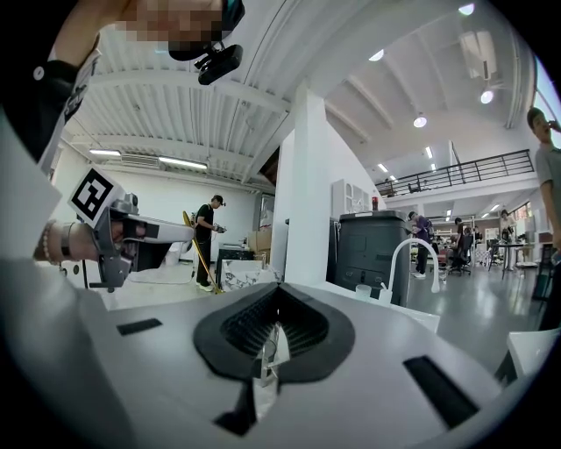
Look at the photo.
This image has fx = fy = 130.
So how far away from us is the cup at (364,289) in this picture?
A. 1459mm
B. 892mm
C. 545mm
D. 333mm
C
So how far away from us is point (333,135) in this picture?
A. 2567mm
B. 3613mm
A
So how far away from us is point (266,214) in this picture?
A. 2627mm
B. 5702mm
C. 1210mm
A
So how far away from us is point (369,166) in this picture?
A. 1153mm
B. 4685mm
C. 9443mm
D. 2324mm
B
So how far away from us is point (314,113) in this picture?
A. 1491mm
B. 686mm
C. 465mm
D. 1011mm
D
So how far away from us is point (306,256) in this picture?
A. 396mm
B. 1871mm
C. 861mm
C
